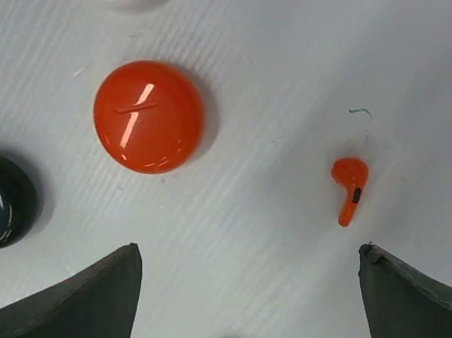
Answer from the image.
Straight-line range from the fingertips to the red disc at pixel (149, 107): 0.076 metres.
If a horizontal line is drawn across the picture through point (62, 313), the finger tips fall above it.
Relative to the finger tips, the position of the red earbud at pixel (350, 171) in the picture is higher.
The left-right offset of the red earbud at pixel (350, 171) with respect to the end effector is 0.044 metres right.
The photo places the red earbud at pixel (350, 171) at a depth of 0.188 metres.
